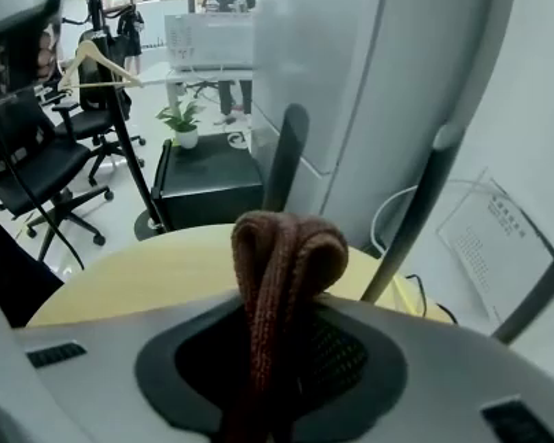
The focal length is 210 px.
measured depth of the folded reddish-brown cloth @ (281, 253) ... 8.2 centimeters
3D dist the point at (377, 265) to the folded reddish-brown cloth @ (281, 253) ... 24.6 centimeters
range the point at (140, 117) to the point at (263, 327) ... 269.8 centimeters
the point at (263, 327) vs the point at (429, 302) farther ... the point at (429, 302)
